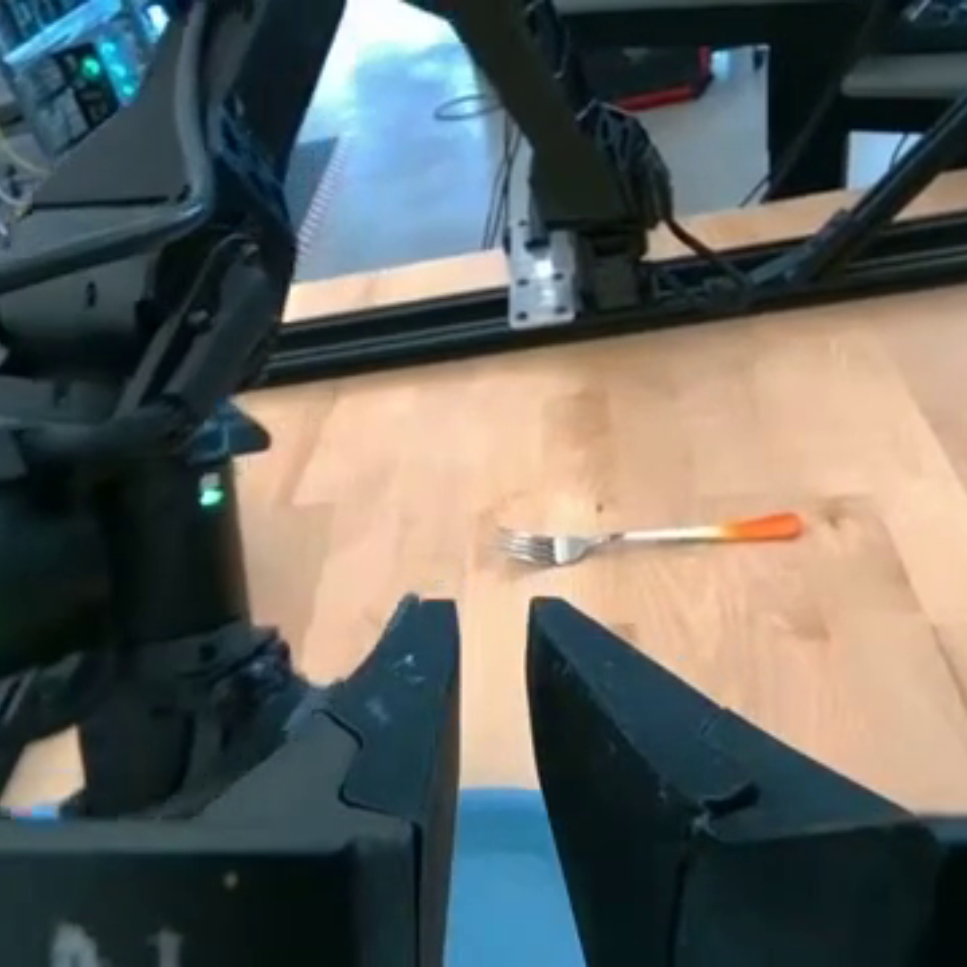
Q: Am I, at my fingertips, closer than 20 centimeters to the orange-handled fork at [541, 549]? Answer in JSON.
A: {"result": false}
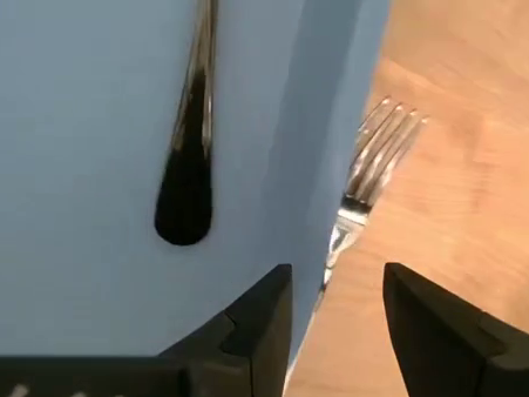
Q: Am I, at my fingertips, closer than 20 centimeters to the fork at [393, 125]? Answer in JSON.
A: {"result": true}
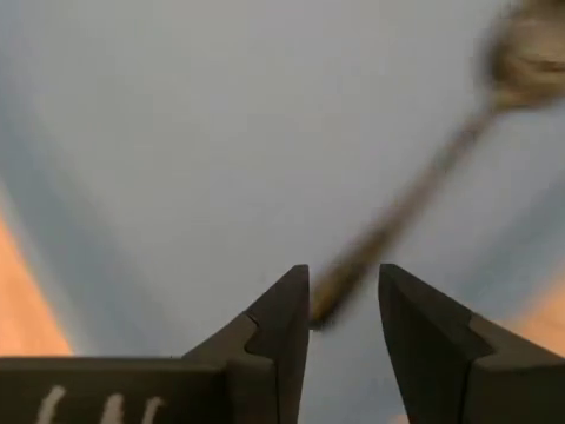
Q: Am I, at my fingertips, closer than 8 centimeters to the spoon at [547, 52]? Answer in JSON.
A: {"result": false}
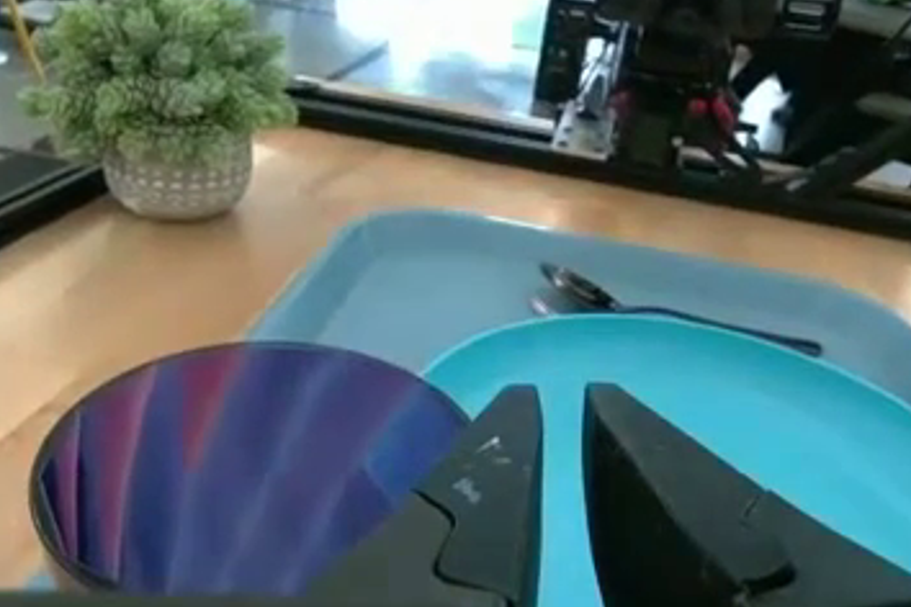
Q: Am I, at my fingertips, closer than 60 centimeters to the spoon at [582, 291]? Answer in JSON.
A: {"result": true}
